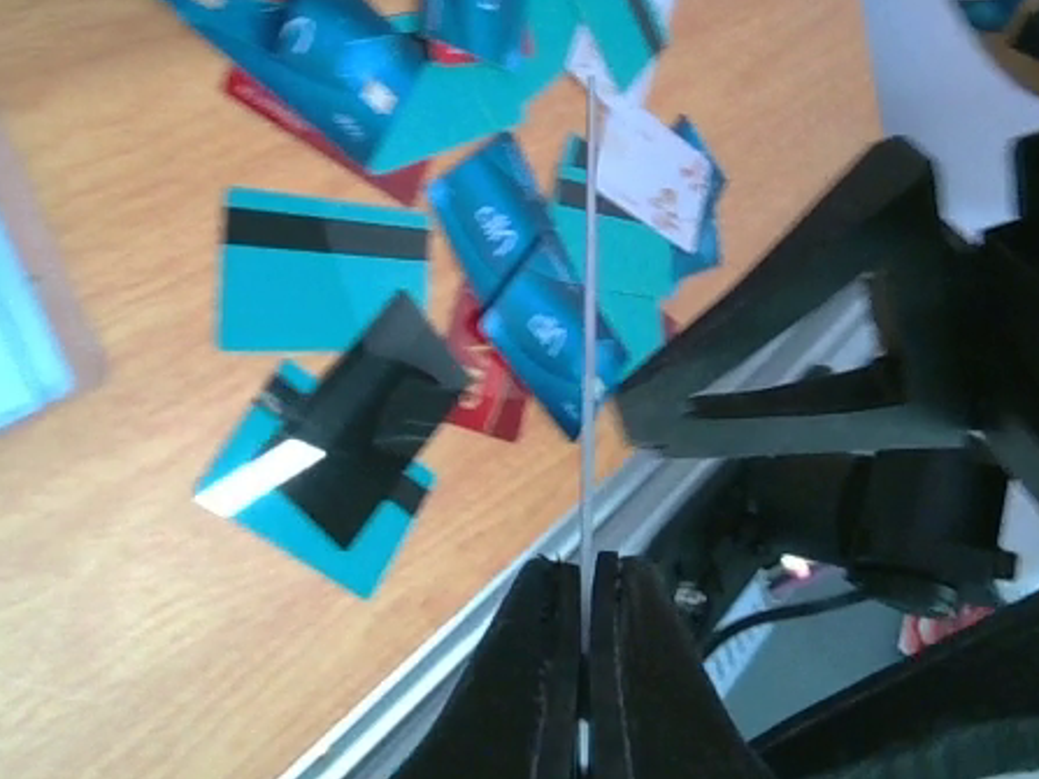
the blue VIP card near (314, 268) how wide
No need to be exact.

0.05 m

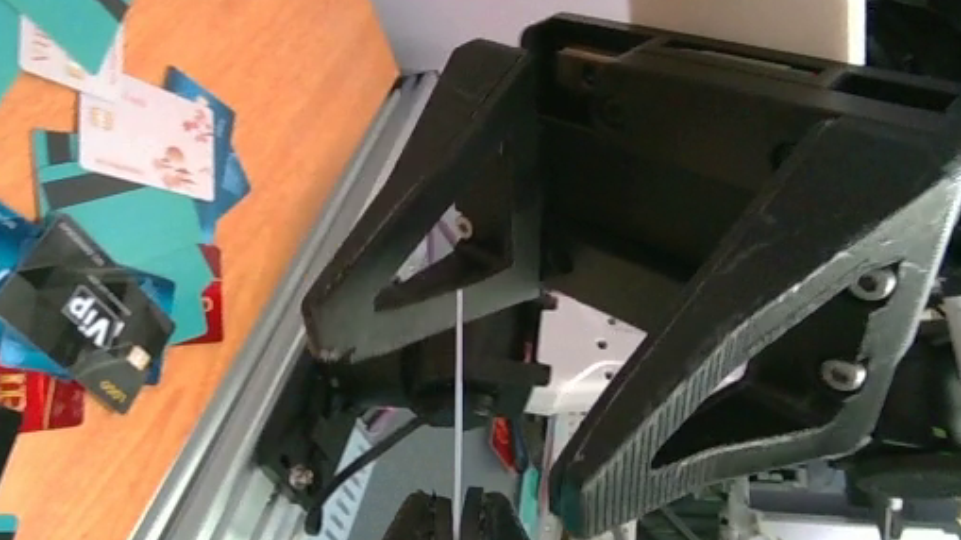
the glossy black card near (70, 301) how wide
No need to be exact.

0.05 m

